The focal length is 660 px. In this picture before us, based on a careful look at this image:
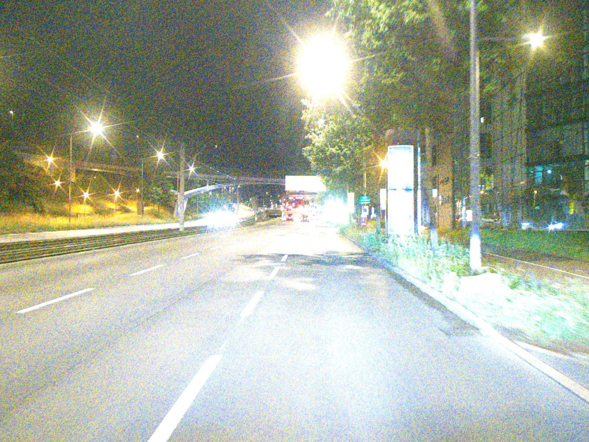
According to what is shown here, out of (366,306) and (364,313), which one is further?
(366,306)

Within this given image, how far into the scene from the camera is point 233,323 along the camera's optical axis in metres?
9.11

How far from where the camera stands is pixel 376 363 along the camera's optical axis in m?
6.71

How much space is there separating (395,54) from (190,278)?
8168mm

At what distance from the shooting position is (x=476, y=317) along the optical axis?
9.33 metres

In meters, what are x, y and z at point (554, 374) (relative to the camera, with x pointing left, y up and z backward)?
(-2.52, -1.42, -6.30)

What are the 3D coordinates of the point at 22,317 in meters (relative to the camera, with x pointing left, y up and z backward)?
(3.71, -1.26, -9.34)

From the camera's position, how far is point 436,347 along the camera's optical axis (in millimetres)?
7534

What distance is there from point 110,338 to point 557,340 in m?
5.32

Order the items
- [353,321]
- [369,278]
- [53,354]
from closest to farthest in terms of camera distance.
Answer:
[53,354]
[353,321]
[369,278]

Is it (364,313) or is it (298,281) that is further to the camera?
(298,281)

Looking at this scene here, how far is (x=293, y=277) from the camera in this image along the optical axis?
52.3 feet

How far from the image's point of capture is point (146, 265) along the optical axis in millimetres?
18329

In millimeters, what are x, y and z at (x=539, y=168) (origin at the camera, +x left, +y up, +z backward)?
(-24653, 5077, -65079)

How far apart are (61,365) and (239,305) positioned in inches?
175

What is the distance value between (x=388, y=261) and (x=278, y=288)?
321 inches

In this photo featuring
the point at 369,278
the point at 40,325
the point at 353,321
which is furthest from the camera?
the point at 369,278

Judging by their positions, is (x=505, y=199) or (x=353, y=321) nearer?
(x=353, y=321)

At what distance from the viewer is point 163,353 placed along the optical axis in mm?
7118

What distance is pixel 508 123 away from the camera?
67.7 metres

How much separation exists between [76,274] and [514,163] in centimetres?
5163

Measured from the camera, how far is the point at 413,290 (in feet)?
44.2

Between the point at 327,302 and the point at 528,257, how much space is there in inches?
471
